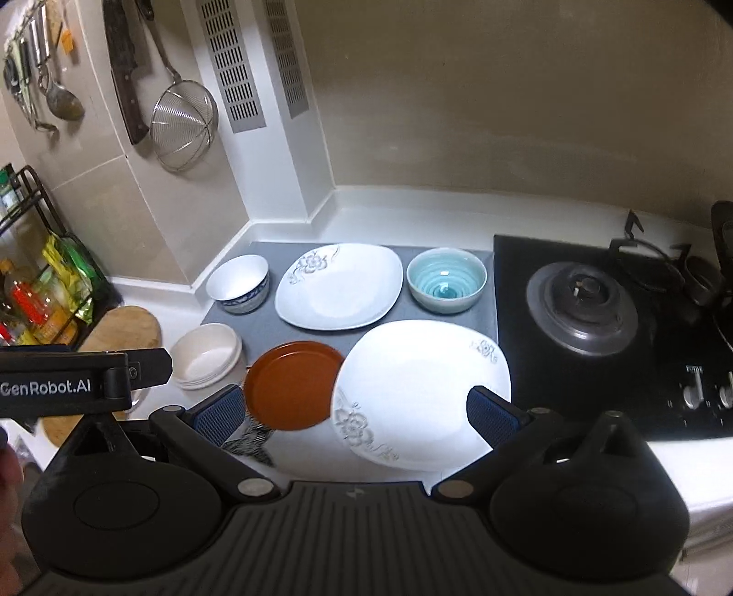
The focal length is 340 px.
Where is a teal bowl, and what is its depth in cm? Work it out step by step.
Position in the image: (447, 280)
Opposite edges: (408, 284), (488, 276)
Span in pixels = √((488 - 408)² + (284 - 276)²) = 80 px
Physical span ≈ 12.2 cm
Distance = focal length × physical span / span in pixels = 340 × 12.2 / 80 = 51.9 cm
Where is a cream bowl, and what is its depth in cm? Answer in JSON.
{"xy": [207, 355], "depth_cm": 47.2}
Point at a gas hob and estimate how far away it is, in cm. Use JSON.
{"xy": [582, 312], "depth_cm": 40.9}
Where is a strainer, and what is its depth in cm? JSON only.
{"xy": [183, 124], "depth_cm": 41.5}
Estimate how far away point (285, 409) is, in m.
0.401
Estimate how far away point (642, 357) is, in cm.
35.9
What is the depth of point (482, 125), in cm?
54.5
